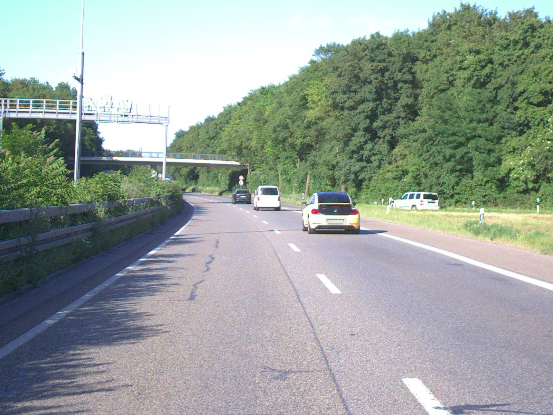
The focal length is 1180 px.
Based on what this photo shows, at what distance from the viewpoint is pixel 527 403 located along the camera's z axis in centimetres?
866

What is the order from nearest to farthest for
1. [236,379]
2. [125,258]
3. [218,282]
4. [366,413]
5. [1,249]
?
[366,413], [236,379], [1,249], [218,282], [125,258]

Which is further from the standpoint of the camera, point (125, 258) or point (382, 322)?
point (125, 258)

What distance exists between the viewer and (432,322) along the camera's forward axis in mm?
13842

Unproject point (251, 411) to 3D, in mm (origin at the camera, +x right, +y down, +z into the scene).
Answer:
(-174, 1431, 8374)

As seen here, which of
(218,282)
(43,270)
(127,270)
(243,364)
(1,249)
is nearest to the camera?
(243,364)

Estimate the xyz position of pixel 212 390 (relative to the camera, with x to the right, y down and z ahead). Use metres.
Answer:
(-0.49, 1.39, 9.04)

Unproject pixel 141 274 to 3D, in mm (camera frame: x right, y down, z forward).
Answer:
(-2404, 1183, 21153)

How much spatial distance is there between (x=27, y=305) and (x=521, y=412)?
8.95 meters

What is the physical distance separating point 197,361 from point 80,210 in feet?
44.6

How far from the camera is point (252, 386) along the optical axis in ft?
30.9

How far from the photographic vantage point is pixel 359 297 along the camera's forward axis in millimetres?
17071

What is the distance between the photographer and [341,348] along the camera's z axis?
1155cm

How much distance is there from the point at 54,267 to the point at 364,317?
6.89 m

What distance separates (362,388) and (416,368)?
1.28 m

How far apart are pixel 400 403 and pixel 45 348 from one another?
4.20 m

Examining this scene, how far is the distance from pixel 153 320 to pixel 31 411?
5745 millimetres

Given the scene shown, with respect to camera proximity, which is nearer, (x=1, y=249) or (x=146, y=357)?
(x=146, y=357)

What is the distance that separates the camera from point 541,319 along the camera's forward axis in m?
14.3

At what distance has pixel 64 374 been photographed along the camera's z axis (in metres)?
9.84

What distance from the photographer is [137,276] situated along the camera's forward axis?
66.2 ft

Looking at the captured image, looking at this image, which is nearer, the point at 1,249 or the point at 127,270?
the point at 1,249

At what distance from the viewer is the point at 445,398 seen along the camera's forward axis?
889 cm
